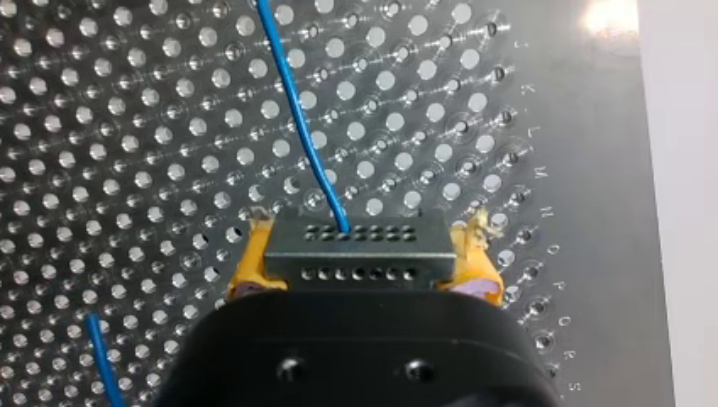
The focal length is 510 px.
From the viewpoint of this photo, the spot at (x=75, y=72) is 26.8 cm away.
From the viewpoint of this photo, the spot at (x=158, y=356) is 30.9 cm away.
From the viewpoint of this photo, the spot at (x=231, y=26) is 24.8 cm away.
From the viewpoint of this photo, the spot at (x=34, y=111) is 27.7 cm away.
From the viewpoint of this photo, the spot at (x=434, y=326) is 8.1 cm away.
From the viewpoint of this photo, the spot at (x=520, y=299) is 26.6 cm away.
